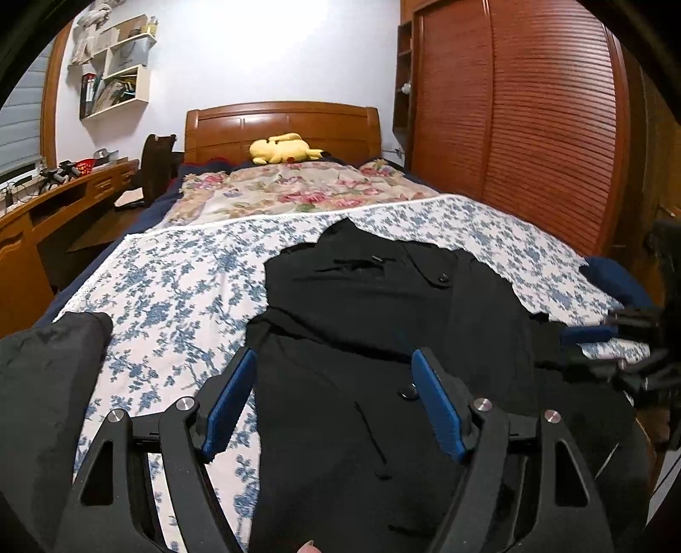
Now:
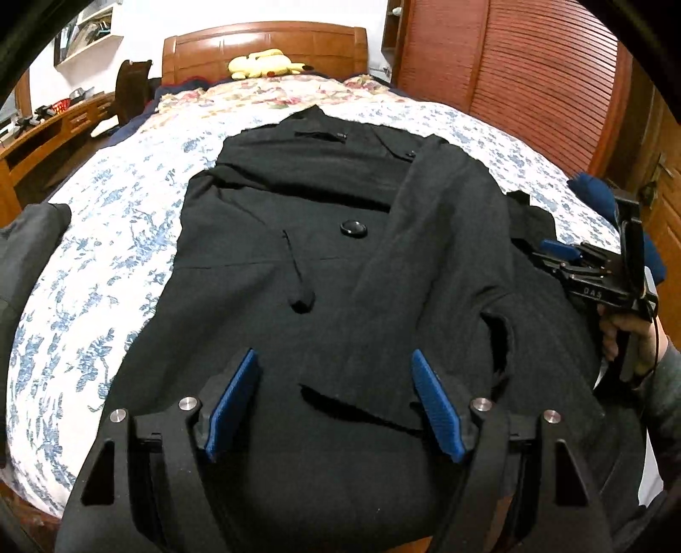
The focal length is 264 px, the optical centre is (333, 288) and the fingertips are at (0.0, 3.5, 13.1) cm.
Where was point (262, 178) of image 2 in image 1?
[319, 332]
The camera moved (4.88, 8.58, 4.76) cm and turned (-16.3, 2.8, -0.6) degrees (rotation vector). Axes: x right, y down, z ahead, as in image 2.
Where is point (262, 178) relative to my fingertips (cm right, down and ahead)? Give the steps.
Same point in image 1: (319, 332)
Lens distortion: too large to triangulate
Estimated depth ~ 27.1 cm
Right of the camera ~ -8.0 cm
Down from the camera ~ -12.3 cm
Offset = (right, down, depth) - fingertips = (-8.0, -12.3, 27.1) - (0.0, 3.5, 13.1) = (-8.0, -15.8, 14.0) cm
Between the fingers? no
